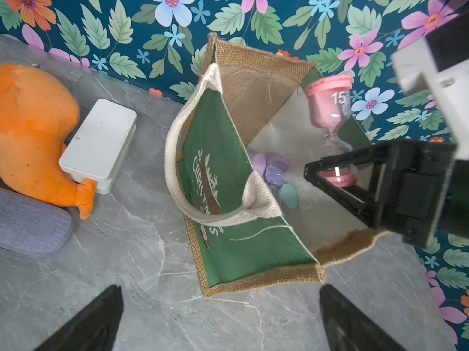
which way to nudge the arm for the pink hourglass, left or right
Right.
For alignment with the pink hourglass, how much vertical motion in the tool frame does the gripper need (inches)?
Up: 2.3 inches.
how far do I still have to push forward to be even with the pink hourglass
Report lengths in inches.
6.1 inches.
